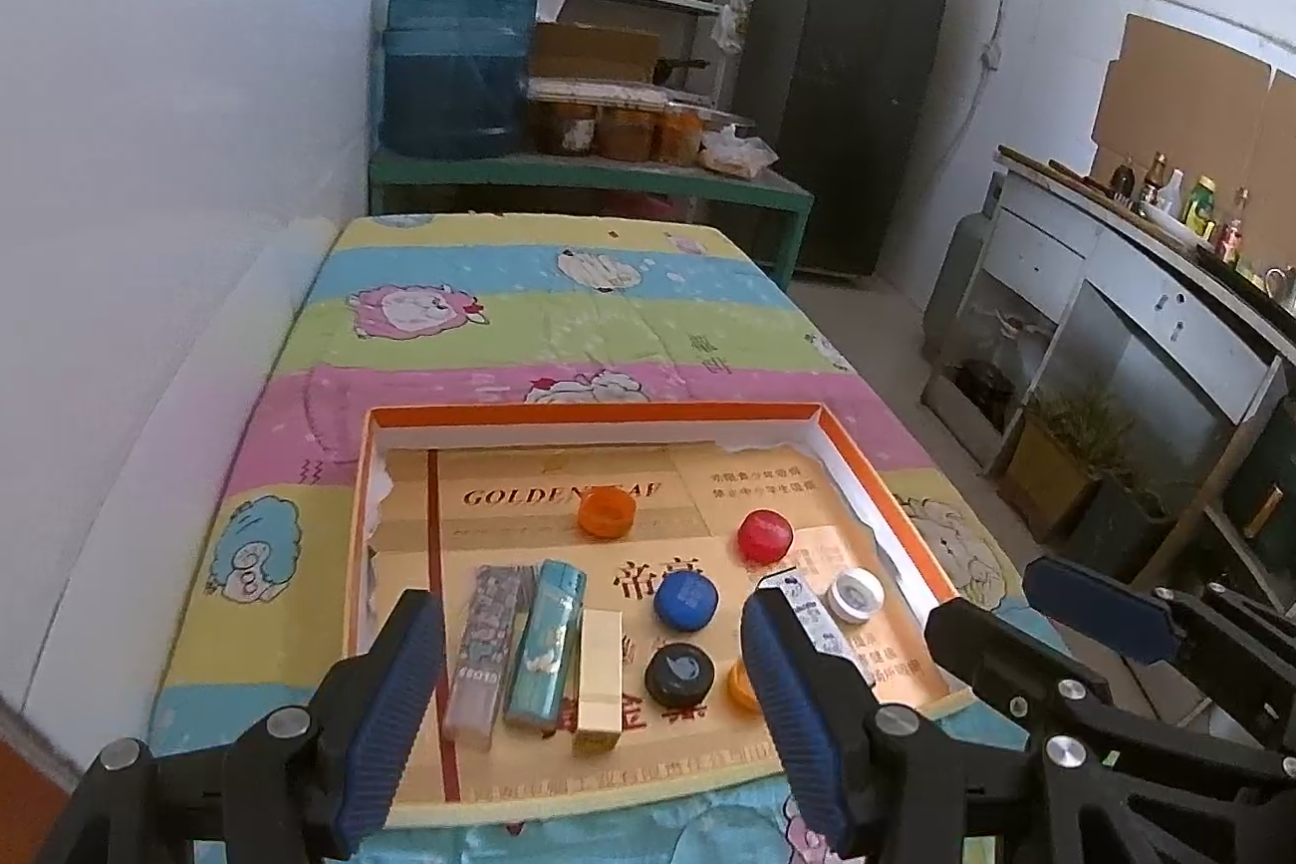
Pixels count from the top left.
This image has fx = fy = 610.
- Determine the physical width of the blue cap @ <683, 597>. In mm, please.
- The blue cap @ <683, 597>: about 30 millimeters.
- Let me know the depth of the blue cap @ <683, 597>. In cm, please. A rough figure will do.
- Roughly 28 centimeters from the viewpoint.
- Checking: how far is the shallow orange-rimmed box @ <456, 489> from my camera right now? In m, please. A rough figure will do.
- Estimated at 0.34 meters.
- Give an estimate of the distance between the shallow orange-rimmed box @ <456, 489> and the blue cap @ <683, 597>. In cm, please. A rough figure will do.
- I get 14 centimeters.
